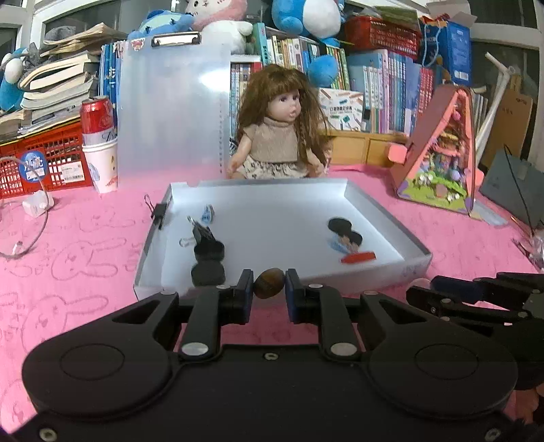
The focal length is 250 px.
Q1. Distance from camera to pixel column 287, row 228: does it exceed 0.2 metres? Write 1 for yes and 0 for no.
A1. 1

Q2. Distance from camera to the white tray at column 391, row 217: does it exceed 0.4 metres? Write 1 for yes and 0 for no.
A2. 0

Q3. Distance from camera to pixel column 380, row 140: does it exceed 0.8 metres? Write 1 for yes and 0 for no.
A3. 0

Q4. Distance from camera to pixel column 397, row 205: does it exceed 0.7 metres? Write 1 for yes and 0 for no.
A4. 0

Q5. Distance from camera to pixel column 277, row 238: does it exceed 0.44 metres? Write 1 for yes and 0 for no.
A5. 0

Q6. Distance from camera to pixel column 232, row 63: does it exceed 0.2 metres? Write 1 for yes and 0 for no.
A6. 1

